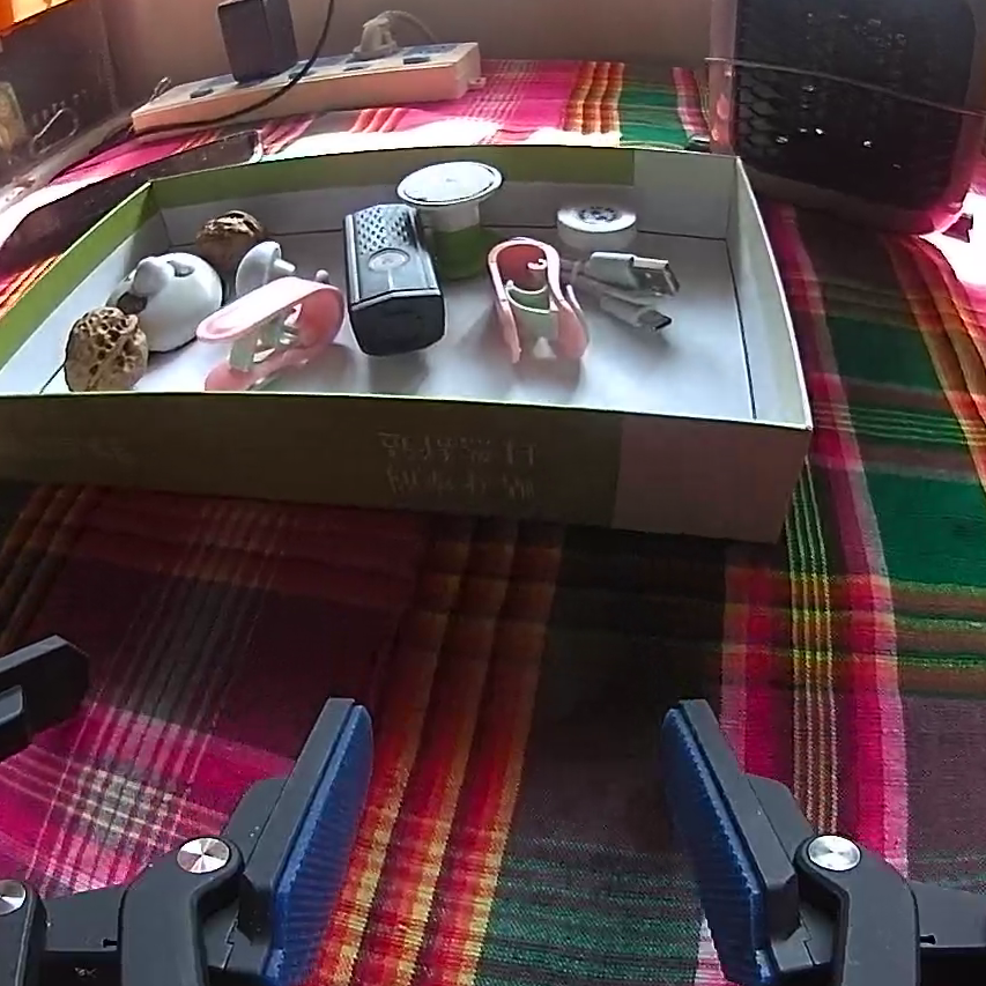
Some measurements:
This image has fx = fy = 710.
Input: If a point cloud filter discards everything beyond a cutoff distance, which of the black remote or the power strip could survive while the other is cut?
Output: the black remote
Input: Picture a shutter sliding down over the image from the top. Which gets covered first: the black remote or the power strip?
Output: the power strip
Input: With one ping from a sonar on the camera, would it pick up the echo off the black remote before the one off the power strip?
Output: yes
